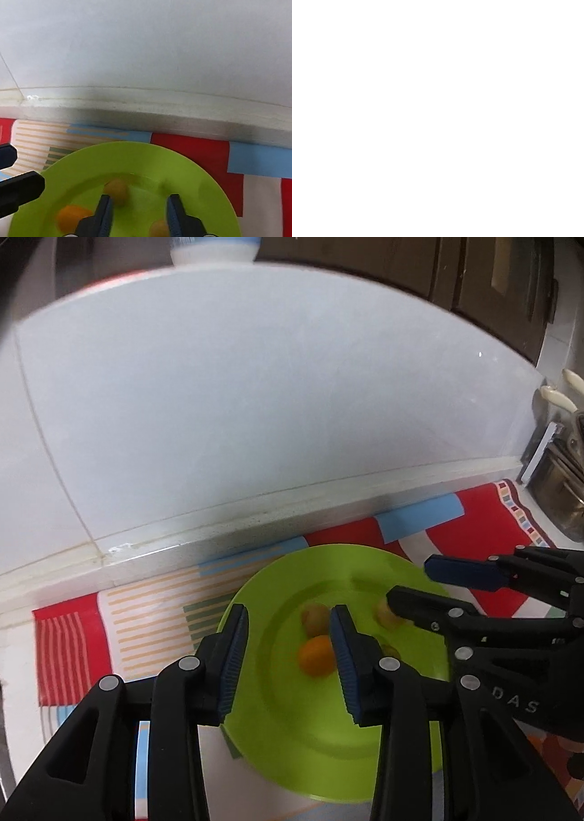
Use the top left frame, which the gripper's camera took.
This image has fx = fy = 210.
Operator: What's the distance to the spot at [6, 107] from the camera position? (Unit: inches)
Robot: 10.5 inches
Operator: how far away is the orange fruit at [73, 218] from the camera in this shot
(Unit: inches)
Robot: 6.5 inches
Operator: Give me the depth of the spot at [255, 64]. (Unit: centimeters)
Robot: 16.5 centimeters
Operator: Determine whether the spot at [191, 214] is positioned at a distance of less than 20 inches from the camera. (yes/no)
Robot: yes
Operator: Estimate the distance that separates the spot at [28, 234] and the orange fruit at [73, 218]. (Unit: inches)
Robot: 2.2 inches
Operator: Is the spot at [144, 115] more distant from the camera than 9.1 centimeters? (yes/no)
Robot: yes
